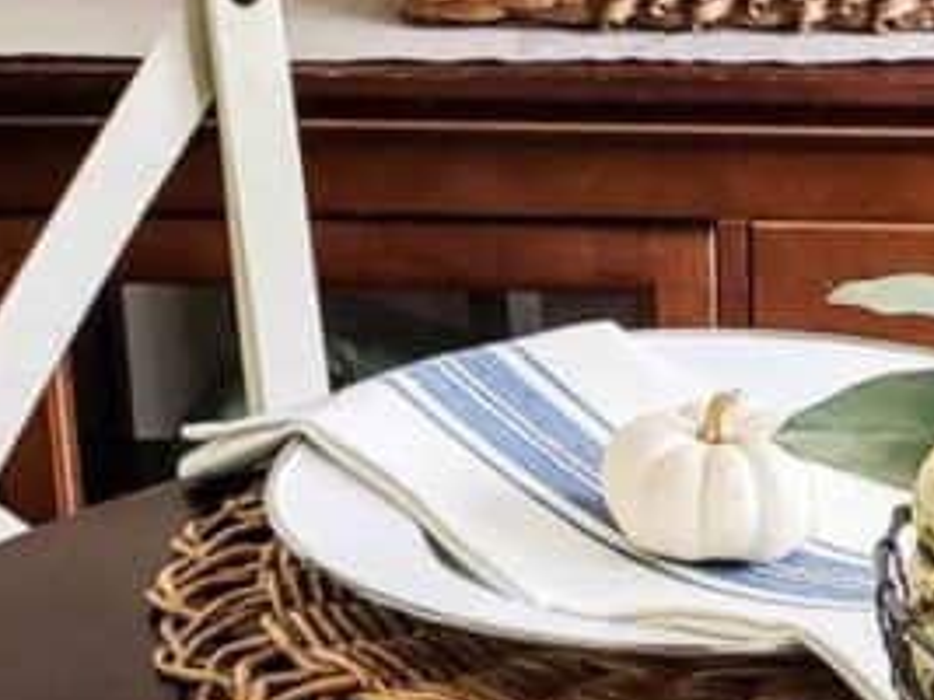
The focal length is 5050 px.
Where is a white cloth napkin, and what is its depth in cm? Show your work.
Position in the image: (557, 509)
Endpoints: (243, 428), (879, 631)
Span in the image = √((879 − 243)² + (631 − 428)²) = 668 px
Actual span ≈ 27.0 cm
Depth = focal length × actual span ÷ span in the image = 5050 × 27.0 ÷ 668 = 204.1 cm
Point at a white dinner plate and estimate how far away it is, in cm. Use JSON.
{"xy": [473, 607], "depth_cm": 194.9}
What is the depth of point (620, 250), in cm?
298.0
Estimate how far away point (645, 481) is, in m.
1.981
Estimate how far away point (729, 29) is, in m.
3.033
